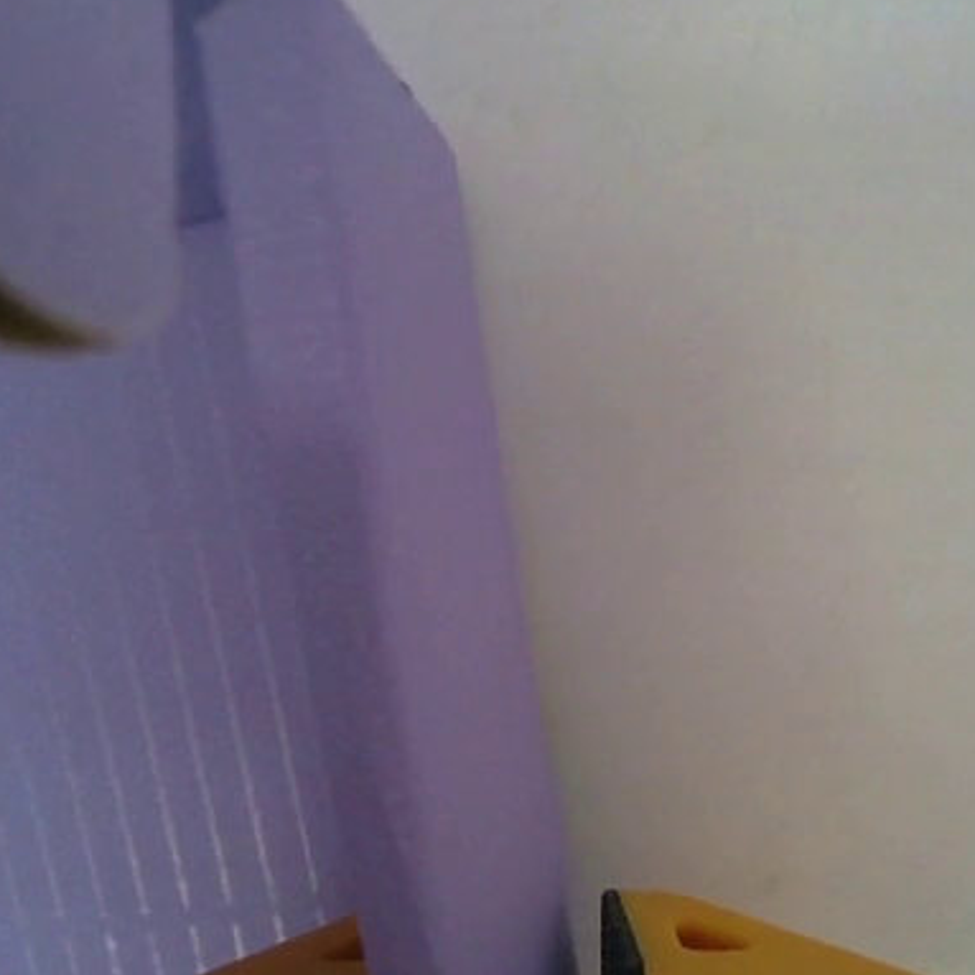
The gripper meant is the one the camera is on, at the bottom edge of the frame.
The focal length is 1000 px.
How far is the paper box at <34, 726> from where the picture was taken (cm)? A rough figure will do. Tell me briefly.
10 cm.
Sideways, where's the paper box at <34, 726> compared to the fingertips (cm)? A rough figure will do. Tell me briefly.
Best guess: 5 cm to the left.
wrist view, fingers at the paper box at <34, 726>, up or down? Tell me briefly.
The answer is up.
